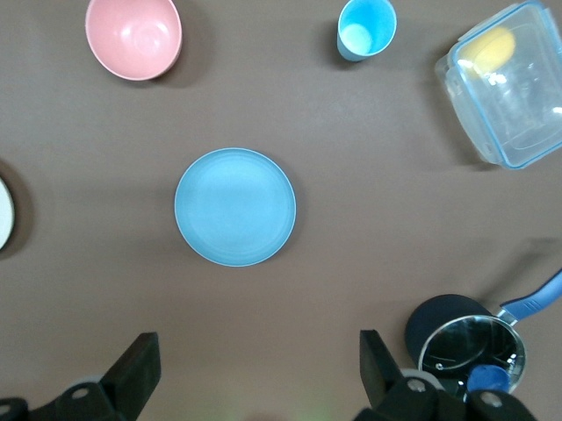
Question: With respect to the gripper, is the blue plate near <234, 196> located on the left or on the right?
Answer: left

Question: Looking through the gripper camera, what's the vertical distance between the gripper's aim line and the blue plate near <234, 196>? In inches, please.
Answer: 1.5 in up

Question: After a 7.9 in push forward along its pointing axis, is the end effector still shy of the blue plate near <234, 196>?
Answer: yes

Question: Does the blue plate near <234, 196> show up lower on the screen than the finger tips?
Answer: no

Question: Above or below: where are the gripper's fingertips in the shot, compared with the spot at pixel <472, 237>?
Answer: below

